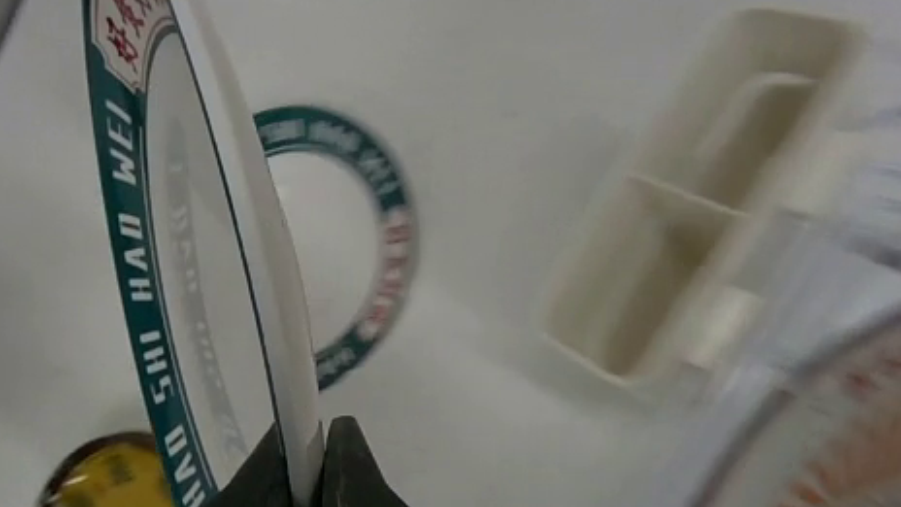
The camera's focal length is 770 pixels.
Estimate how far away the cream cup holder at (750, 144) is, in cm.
22.5
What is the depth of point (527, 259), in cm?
40.2
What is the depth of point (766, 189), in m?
0.224
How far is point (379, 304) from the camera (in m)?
0.430
